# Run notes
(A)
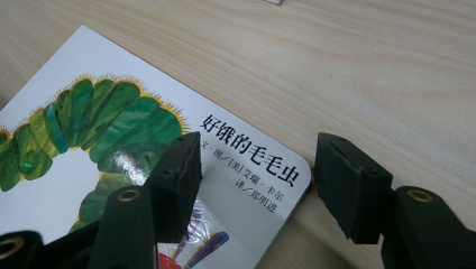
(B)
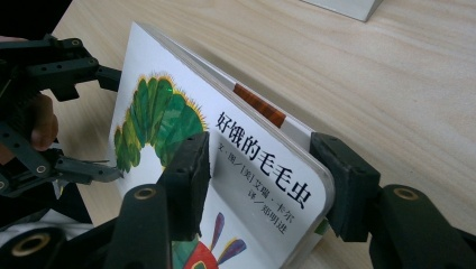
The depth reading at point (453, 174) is 11.8 cm.
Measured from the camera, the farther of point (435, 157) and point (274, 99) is point (274, 99).
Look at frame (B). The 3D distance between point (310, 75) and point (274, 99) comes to 2.9 cm.
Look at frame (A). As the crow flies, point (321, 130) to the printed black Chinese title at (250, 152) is 3.7 cm.
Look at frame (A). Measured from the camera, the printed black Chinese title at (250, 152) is 12.4 cm away.
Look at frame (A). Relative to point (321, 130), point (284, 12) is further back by 3.3 cm.
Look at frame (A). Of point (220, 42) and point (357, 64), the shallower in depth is point (357, 64).
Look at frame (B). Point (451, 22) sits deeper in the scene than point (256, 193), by 4.3 cm.
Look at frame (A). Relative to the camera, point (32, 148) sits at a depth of 15.8 cm.
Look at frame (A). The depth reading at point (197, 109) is 14.0 cm.
